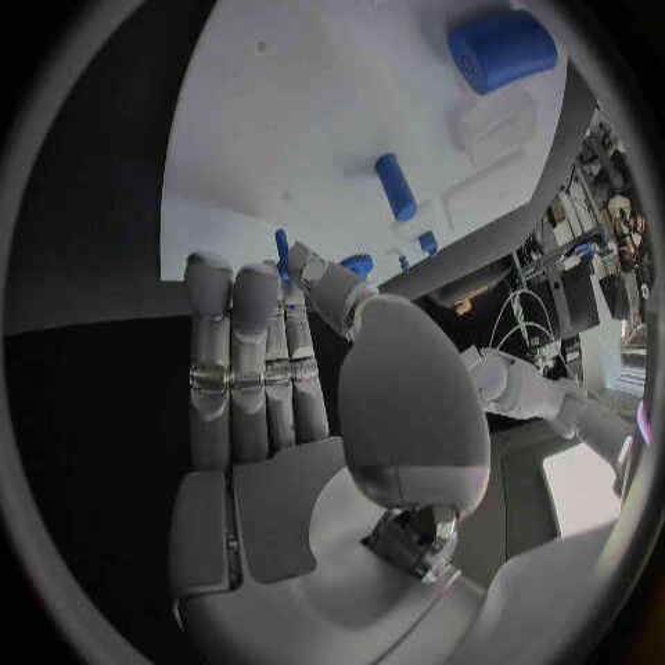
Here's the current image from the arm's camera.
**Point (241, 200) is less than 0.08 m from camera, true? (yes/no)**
no

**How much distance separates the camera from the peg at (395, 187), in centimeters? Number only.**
10.2

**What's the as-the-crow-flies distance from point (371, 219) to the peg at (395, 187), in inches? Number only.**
3.3

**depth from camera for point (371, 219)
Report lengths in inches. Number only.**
7.2

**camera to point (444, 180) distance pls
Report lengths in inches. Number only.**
5.7

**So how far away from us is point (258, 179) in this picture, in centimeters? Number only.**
10.4

